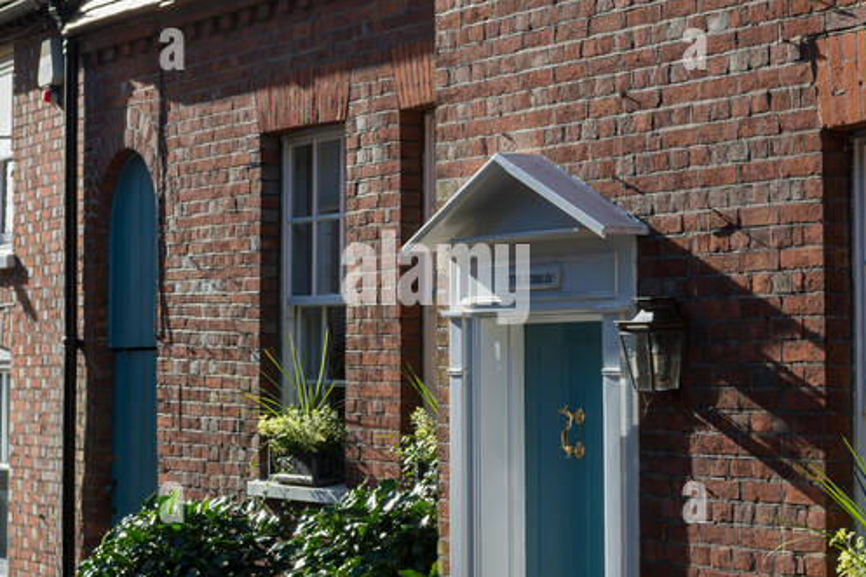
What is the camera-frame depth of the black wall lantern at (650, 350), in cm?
770.3
